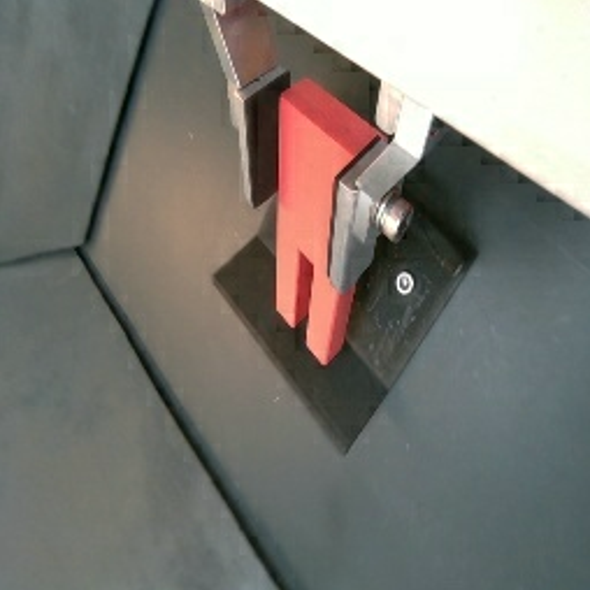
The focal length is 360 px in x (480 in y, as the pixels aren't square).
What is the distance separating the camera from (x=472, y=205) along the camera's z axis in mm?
197

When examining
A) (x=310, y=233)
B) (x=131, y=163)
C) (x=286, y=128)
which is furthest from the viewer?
(x=131, y=163)

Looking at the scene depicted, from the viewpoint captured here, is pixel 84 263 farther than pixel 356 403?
Yes

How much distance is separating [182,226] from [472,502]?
0.256 m

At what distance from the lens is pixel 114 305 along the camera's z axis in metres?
0.358

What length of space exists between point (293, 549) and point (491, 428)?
15.8cm

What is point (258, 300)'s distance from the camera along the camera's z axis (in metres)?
0.237

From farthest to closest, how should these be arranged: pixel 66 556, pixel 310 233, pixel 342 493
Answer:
pixel 66 556 > pixel 342 493 > pixel 310 233

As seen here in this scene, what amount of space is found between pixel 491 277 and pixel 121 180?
31.4 centimetres

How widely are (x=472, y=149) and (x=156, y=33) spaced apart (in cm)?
26.1

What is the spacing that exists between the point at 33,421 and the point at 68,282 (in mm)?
107

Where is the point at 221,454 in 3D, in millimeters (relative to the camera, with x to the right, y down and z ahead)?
(-61, 100, 301)

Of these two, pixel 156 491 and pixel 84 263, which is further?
pixel 84 263

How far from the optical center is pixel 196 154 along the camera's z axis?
0.952 feet

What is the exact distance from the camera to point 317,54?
0.233 metres

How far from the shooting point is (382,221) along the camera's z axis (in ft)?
0.338

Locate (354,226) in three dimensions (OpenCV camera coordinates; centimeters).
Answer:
(1.8, -1.6, 11.0)

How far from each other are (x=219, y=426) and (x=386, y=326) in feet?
0.521

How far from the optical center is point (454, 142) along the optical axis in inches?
7.83

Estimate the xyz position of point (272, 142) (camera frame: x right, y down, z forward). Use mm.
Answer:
(-9, -45, 141)

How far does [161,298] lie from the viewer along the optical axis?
0.324 m

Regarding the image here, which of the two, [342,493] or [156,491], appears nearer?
[342,493]

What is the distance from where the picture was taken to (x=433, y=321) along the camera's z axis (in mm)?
205
